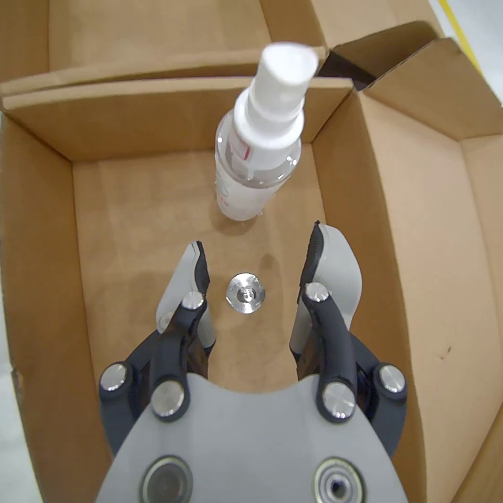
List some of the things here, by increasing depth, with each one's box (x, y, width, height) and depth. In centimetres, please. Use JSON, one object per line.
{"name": "clear spray bottle", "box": [215, 42, 103, 179], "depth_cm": 8.1}
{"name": "silver metal nut", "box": [226, 273, 40, 41], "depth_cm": 18.6}

